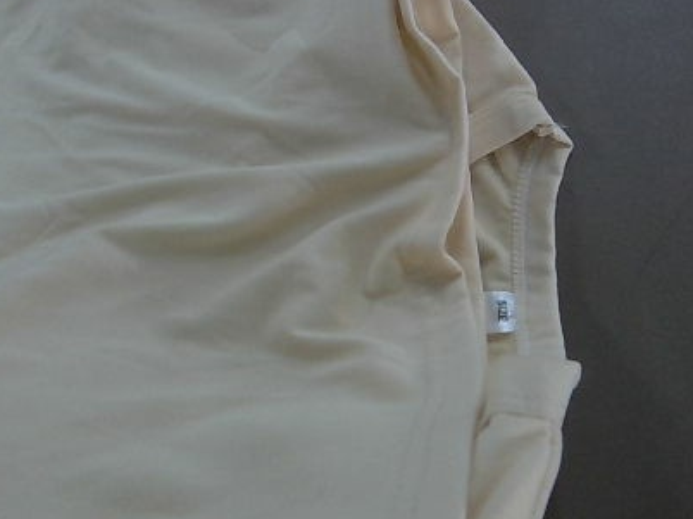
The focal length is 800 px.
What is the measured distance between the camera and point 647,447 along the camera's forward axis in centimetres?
27.0

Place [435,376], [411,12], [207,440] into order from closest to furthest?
[435,376] → [207,440] → [411,12]

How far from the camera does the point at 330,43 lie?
1.083 ft

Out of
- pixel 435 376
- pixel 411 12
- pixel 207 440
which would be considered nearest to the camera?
pixel 435 376

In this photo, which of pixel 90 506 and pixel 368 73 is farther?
pixel 368 73

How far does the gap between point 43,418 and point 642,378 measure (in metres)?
0.221

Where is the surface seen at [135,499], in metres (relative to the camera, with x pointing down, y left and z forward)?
(0.085, 0.075, 0.292)

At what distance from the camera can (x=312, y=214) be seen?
309 millimetres

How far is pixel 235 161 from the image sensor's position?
1.078 feet

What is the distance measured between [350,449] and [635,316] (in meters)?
0.111

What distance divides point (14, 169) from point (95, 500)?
15.4cm

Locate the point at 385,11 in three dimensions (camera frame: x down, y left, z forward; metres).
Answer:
(-0.103, -0.016, 0.324)

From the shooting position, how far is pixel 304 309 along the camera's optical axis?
0.296m

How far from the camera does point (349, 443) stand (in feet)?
0.905

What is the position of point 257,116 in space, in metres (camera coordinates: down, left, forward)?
(-0.060, 0.037, 0.330)

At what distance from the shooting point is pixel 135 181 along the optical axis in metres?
0.331

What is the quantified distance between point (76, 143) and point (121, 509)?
0.158 metres

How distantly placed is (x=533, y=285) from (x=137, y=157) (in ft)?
0.576

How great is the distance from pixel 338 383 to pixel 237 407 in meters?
0.040

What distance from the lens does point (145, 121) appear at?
13.63 inches

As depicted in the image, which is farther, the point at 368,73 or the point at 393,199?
the point at 368,73

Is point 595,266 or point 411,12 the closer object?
point 595,266

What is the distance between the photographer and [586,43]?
32.2cm
